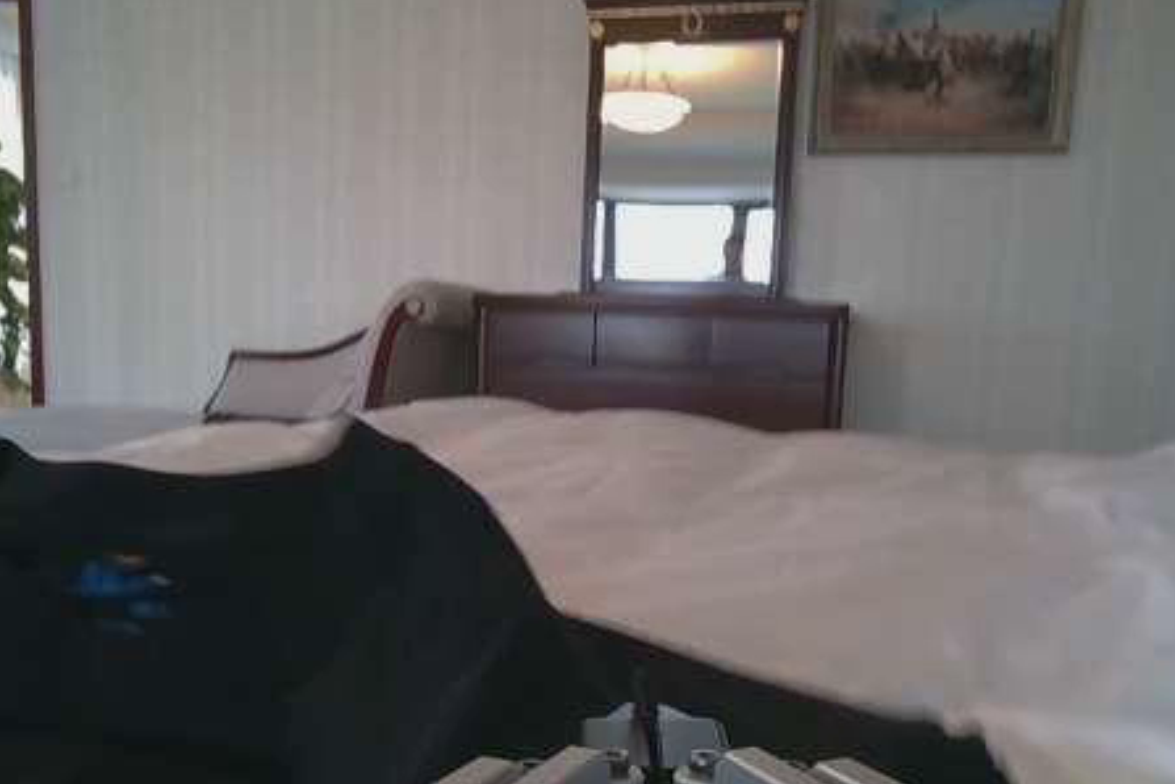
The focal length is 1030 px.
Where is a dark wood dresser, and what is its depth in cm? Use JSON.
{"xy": [755, 361], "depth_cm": 309.0}
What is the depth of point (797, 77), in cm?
339.3
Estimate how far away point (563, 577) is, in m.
0.565
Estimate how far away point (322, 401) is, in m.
3.380
